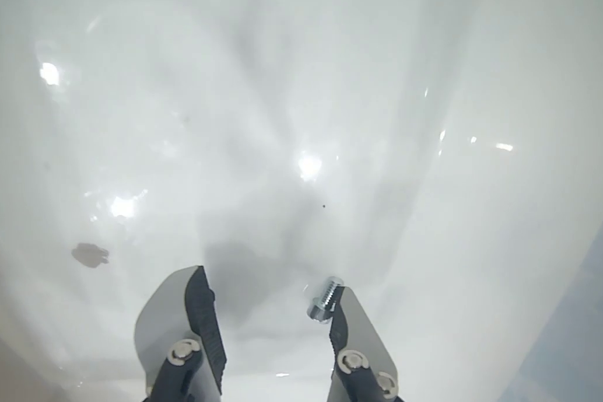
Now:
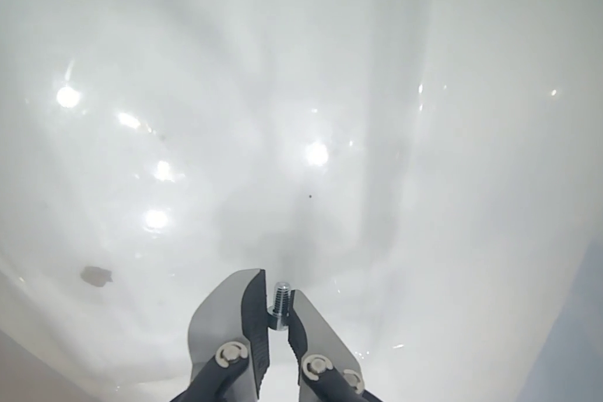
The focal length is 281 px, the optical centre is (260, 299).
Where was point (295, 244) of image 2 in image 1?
[307, 249]
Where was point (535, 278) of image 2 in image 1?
[520, 308]
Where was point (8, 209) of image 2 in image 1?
out of view
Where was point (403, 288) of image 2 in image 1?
[403, 305]
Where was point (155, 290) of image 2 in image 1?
[151, 281]
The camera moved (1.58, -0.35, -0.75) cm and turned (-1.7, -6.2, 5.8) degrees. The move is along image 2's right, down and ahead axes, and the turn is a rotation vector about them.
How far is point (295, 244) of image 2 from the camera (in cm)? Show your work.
Match in image 1: (307, 249)
Lens distortion: small
Corrected for the turn = (307, 249) rotated by (1.7, 6.2, -5.8) degrees = (333, 233)
Disparity in x = 333 - 295 = 38 px
Pixels from centre = 333 - 260 = 73 px
Depth = (focal length · move right - pixels from centre · move ahead) / disparity = (281 · 1.58 - 73 · (-0.75)) / 38 = (443.98 - (-54.75)) / 38 = 498.73 / 38 = 13.1 cm
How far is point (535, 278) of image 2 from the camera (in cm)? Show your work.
Match in image 1: (520, 308)
Lens distortion: too large to triangulate
Estimated depth ≈ 14.5 cm
